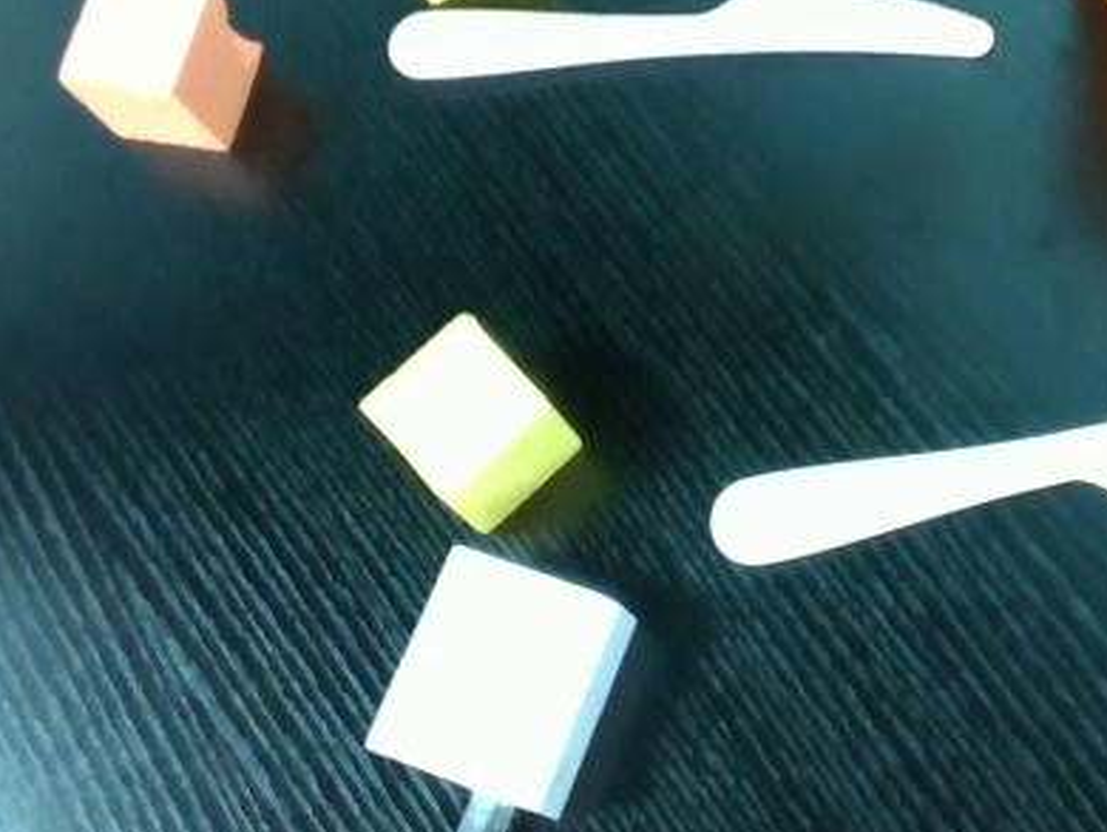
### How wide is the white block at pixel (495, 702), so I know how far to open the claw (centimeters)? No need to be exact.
5

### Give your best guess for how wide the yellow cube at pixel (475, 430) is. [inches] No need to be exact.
2

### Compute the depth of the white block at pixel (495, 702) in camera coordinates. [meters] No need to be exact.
0.40

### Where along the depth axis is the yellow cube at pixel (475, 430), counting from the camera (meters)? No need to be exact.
0.42

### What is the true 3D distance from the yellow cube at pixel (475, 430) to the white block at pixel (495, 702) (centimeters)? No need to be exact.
7

